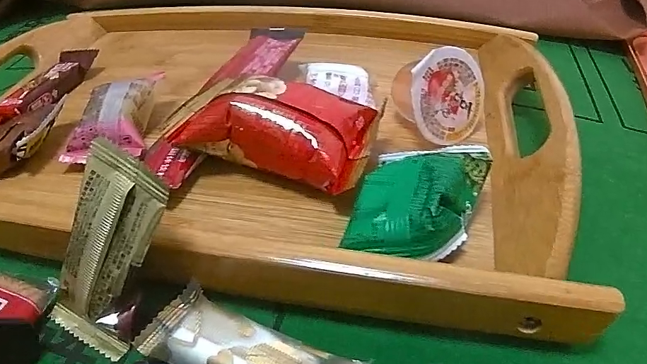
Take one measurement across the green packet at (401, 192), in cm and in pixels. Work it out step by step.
Physical span ~ 4.4 cm
Edge pixels: (362, 180), (472, 216)
Span in the image = sqrt((472 - 362)**2 + (216 - 180)**2) = 116 px
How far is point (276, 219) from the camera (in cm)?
21.5
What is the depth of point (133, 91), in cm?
25.3
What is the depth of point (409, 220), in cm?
17.8
